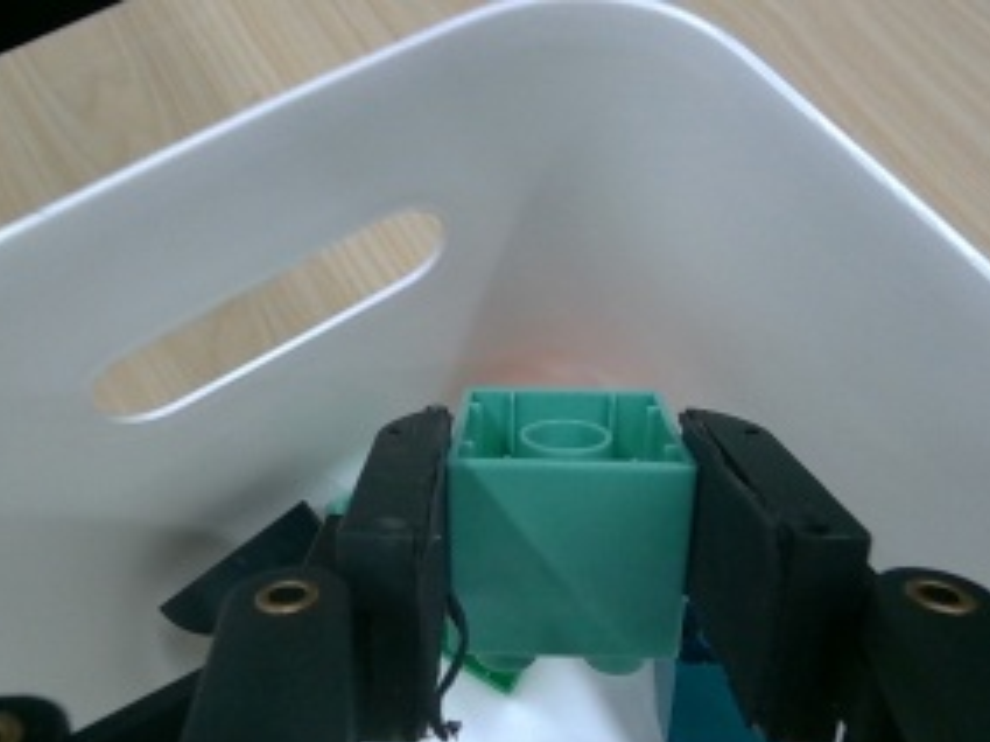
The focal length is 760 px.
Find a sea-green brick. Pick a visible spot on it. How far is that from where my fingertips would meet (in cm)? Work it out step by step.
Where the fingertips would meet: at (559, 463), depth ≈ 11.2 cm
Sea-green brick: at (564, 526), depth ≈ 8.9 cm
Forward = object depth - fingertip depth = 8.9 - 11.2 = -2.3 cm
Right of the fingertips ≈ -0.1 cm
Down from the fingertips ≈ 0.6 cm
Total distance = √(forward² + right² + down²) = √((-2.3)² + (-0.1)² + 0.6²) = 2.4 cm
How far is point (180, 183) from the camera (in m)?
0.125
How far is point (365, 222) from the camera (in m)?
0.156
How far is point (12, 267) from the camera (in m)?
0.120
